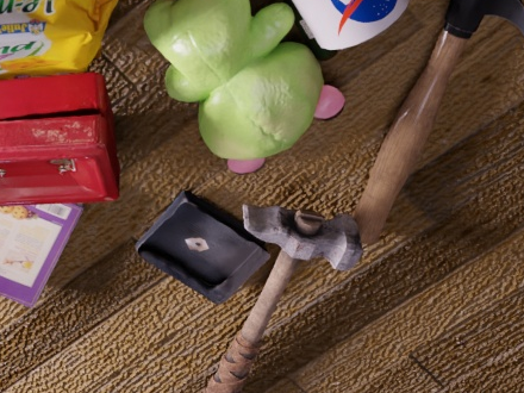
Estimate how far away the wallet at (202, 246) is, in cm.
112.6
